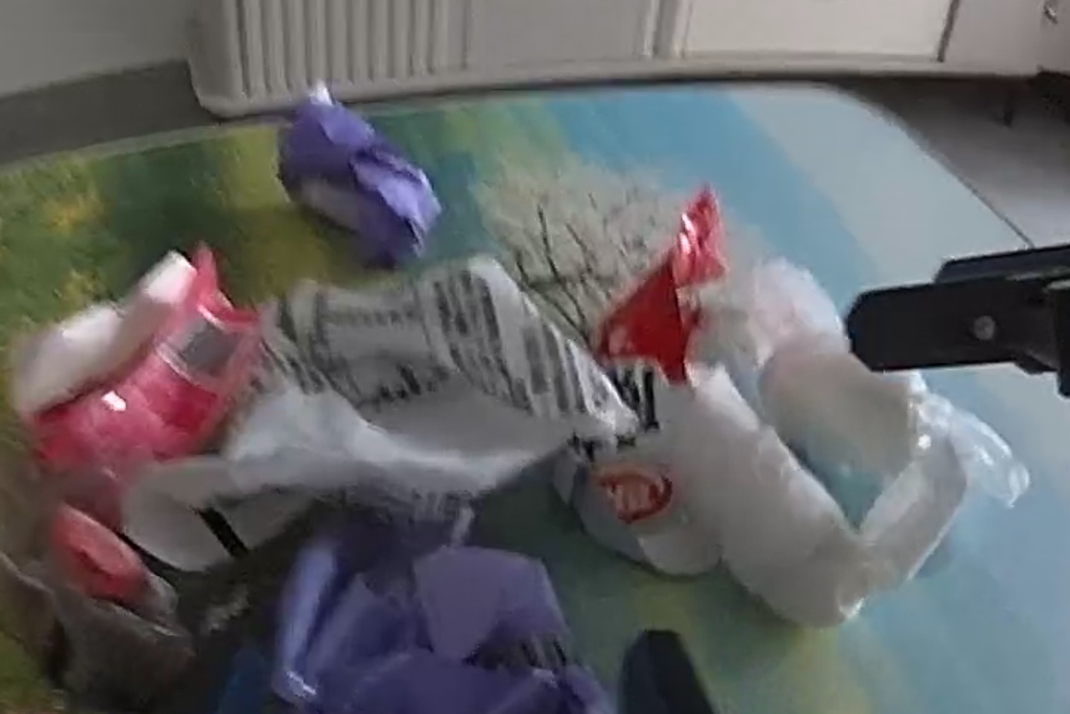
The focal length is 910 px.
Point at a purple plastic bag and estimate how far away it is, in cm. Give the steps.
Location: (338, 166)
Opposite edges: (325, 218), (388, 144)
Size in pixels = sqrt((388 - 325)**2 + (218 - 144)**2) = 97 px
Real size ~ 3.0 cm
Depth = focal length * real size / size in pixels = 910 * 3.0 / 97 = 28.1 cm
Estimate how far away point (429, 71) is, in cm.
113.9
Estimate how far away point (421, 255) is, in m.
0.285
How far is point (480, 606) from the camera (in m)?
0.133
